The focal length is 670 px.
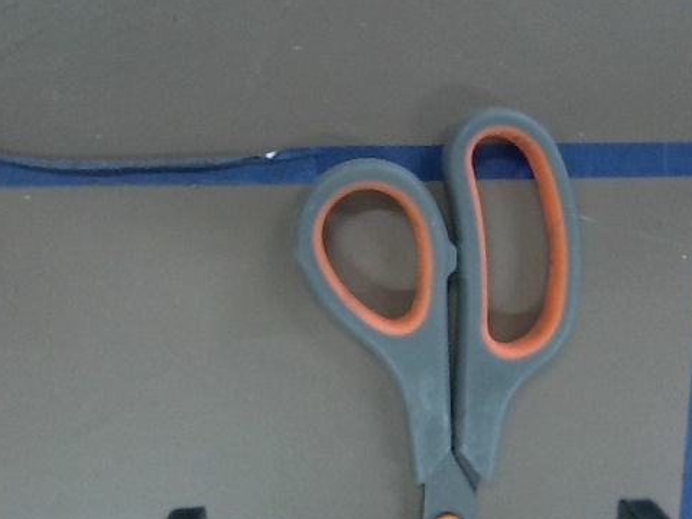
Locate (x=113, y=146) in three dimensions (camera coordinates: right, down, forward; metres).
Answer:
(-0.061, -0.029, 0.177)

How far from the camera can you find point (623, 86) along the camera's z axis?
0.19 metres

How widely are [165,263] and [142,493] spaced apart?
0.07 metres

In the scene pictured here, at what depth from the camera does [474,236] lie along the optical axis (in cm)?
18.5

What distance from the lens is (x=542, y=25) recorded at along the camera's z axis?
0.18 meters

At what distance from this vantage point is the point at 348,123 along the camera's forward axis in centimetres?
18.3

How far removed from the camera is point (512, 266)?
0.632 ft

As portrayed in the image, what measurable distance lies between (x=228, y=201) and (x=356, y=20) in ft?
0.19

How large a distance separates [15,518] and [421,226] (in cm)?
13.9

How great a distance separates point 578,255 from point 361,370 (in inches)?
2.77

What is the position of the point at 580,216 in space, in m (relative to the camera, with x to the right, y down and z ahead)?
(0.068, -0.013, 0.193)

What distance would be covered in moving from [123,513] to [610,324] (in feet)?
0.50

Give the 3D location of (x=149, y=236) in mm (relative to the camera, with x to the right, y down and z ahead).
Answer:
(-53, -6, 181)

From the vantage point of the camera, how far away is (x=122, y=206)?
179 millimetres

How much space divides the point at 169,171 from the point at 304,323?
0.06m

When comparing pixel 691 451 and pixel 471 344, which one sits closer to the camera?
pixel 471 344

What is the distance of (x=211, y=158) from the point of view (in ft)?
0.59

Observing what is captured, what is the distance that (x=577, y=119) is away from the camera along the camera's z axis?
0.19 meters

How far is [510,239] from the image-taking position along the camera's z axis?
191mm

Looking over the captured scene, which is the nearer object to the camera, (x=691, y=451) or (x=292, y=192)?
(x=292, y=192)
